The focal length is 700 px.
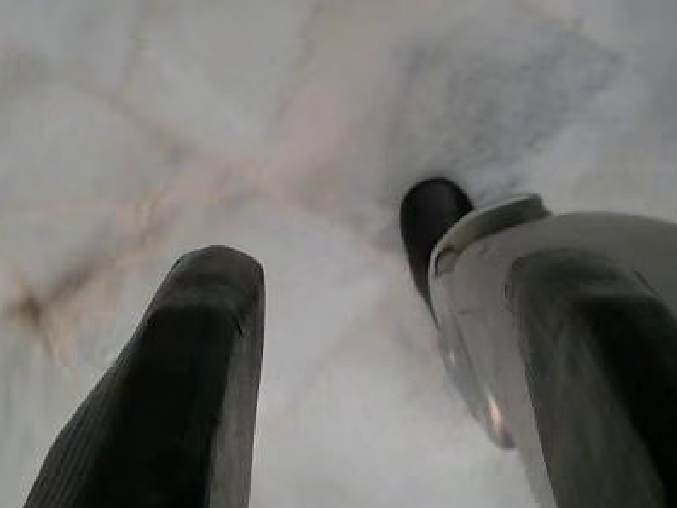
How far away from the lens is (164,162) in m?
0.632

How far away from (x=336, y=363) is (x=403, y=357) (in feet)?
0.201

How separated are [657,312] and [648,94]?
0.585 meters

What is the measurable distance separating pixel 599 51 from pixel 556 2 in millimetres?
56

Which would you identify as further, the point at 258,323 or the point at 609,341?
the point at 258,323

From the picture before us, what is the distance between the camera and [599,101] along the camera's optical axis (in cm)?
59.5

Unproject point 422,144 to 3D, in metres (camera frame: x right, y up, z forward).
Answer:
(0.074, 0.097, 0.610)

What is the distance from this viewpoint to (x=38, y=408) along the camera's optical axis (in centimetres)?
68.1

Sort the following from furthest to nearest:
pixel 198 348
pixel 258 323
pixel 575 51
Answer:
pixel 575 51, pixel 258 323, pixel 198 348

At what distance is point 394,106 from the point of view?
607mm

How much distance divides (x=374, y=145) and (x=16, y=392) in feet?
1.381

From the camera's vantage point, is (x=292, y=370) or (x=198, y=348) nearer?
(x=198, y=348)

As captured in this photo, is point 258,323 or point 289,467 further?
point 289,467

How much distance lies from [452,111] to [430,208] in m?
0.089

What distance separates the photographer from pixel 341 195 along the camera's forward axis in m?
0.622

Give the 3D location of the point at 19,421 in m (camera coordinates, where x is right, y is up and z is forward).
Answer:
(-0.312, -0.164, 0.686)

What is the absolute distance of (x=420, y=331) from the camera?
634mm

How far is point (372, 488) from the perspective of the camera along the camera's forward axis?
660 millimetres

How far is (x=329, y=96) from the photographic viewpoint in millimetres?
610

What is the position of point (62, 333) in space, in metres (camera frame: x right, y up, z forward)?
(-0.263, -0.075, 0.667)

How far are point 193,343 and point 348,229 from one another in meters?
0.556

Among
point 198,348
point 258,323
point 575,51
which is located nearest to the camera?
point 198,348

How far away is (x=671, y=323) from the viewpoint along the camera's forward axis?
0.073 m
